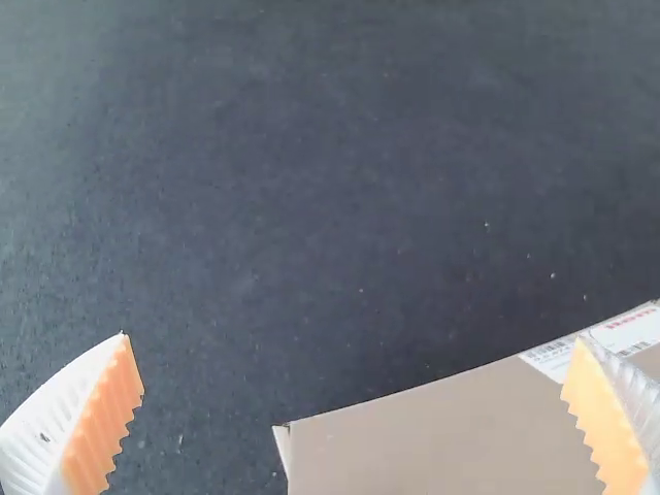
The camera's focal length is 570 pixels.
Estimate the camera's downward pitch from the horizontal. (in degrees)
65°
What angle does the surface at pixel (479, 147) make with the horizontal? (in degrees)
0°
